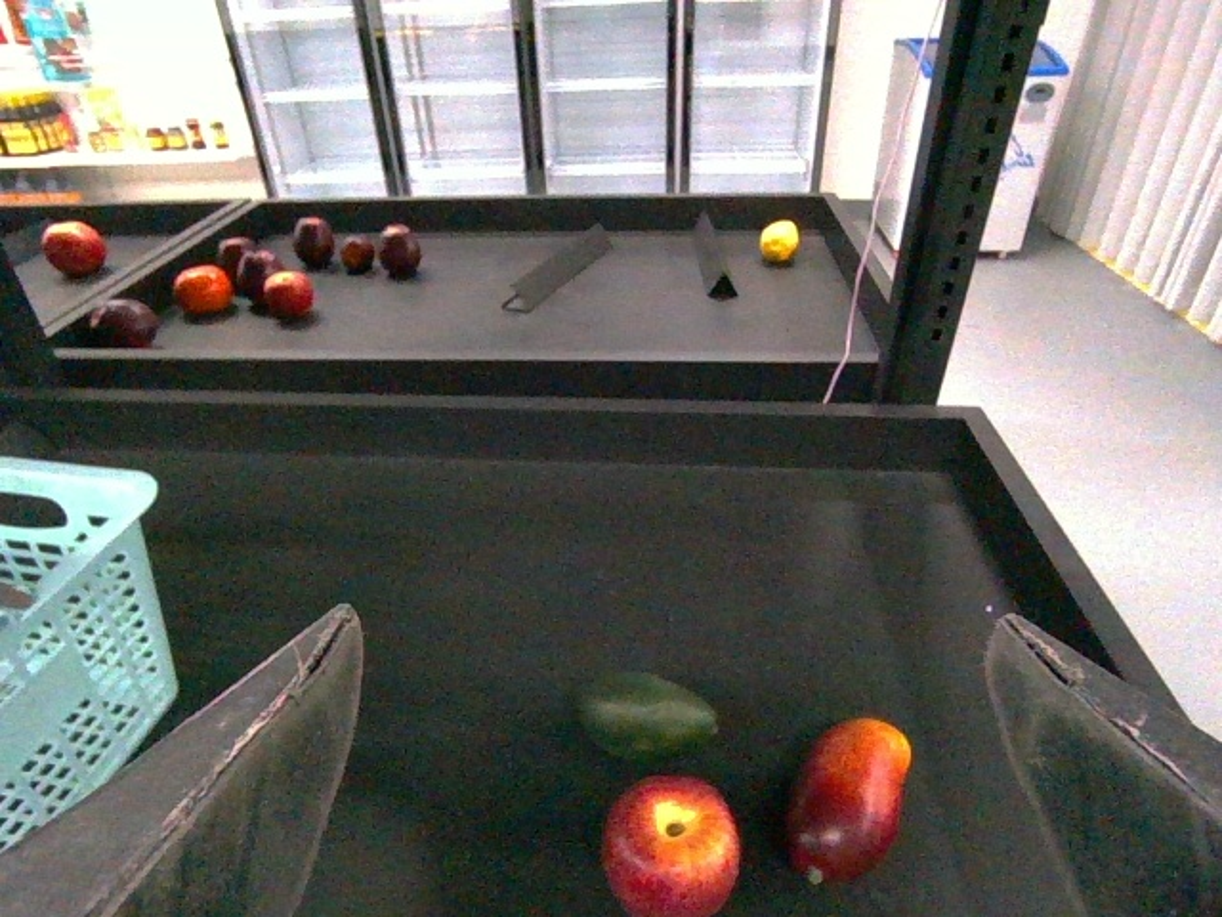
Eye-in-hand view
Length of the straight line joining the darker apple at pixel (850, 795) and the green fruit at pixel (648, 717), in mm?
Roughly 137 mm in a straight line.
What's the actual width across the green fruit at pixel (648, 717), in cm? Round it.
roughly 6 cm
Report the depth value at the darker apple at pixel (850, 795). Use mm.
The camera is 461 mm from the darker apple at pixel (850, 795).
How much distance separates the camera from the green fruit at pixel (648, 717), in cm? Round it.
I'd say 52 cm.
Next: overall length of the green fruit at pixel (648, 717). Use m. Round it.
Somewhere around 0.10 m.
